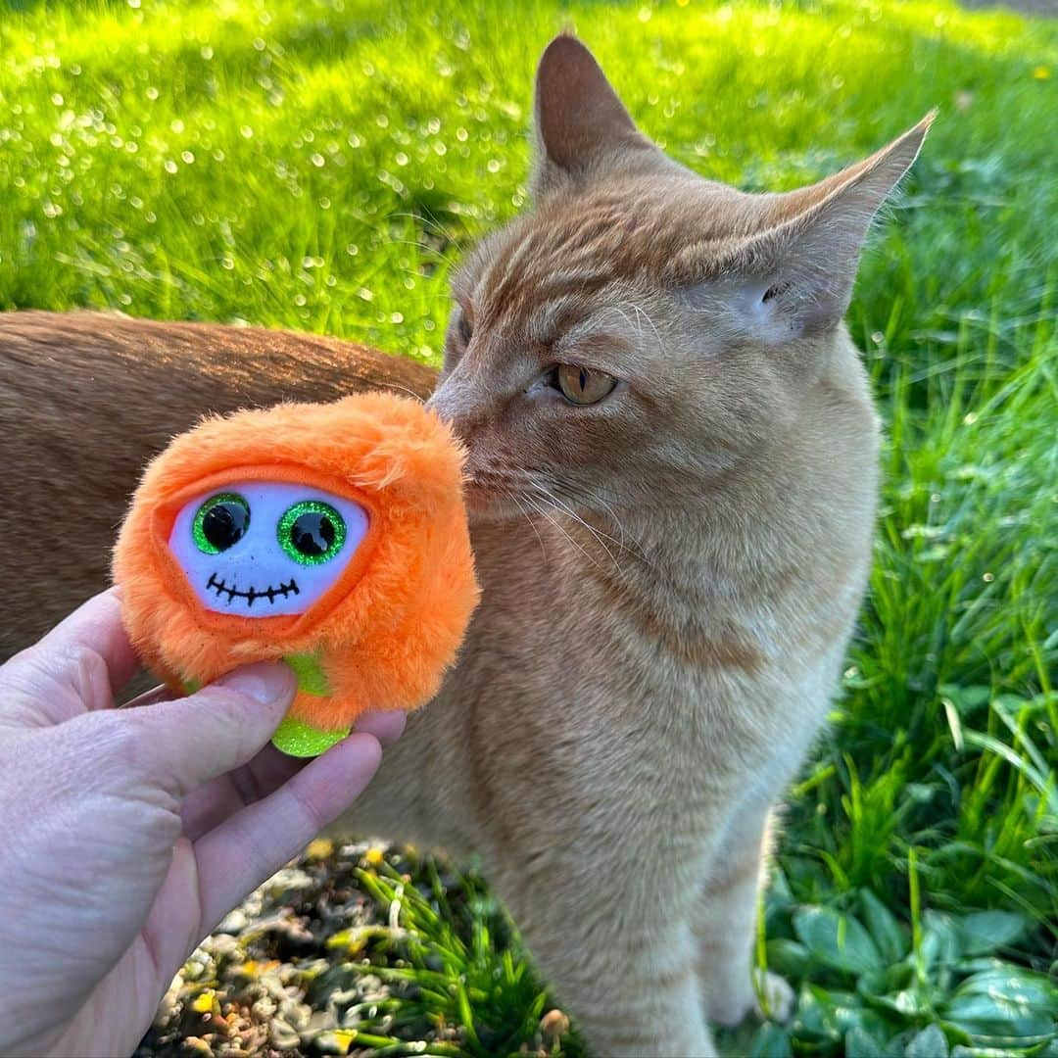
Prompt: Say the depth of pixel (731, 648).
Response: ~47.9 centimeters

Prompt: Compare the orange fuzzy plush toy with pixel (783, 427): which one is closer to the camera?
Response: The orange fuzzy plush toy

Prompt: Between pixel (622, 522) and the white face patch on plush, what's closest to the camera?
Response: The white face patch on plush

Prompt: I'd like to know the distance between the orange fuzzy plush toy at (304, 557) and the white face patch on plush at (264, 545).
Response: ~1.0 centimeters

Prompt: What distance is pixel (319, 536) from the camera at?
Response: ~35.2 centimeters

